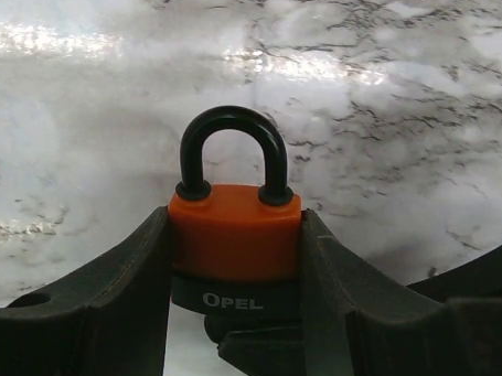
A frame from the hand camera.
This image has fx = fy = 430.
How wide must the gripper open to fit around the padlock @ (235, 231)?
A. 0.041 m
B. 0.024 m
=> A
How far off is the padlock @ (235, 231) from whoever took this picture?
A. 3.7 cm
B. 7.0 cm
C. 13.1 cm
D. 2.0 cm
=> C
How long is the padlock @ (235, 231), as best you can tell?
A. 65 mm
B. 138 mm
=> A
